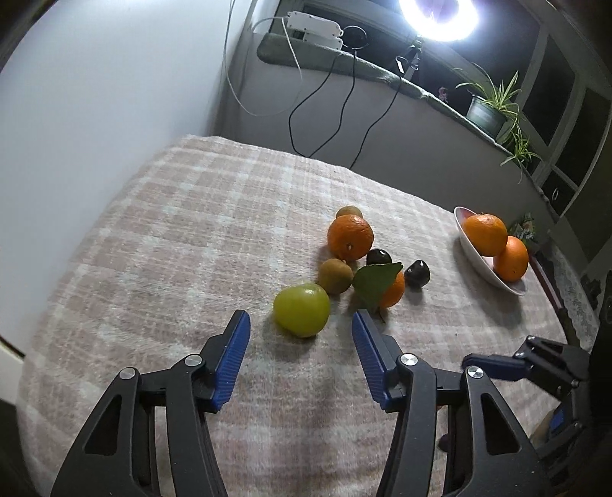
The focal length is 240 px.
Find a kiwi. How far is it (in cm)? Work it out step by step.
Location: (336, 275)
Edge pixels: (332, 296), (338, 259)
Span in the image = sqrt((338 - 332)**2 + (296 - 259)**2) = 37 px
Real span ~ 2.7 cm
Distance from the camera = focal length * real span / span in the image = 240 * 2.7 / 37 = 17.5 cm
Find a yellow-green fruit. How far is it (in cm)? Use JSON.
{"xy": [301, 310], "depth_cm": 13.0}
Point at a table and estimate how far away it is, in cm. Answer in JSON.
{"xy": [183, 237], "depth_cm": 16.5}
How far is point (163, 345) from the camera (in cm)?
10.9
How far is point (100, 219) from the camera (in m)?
0.147
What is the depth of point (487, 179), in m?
0.595
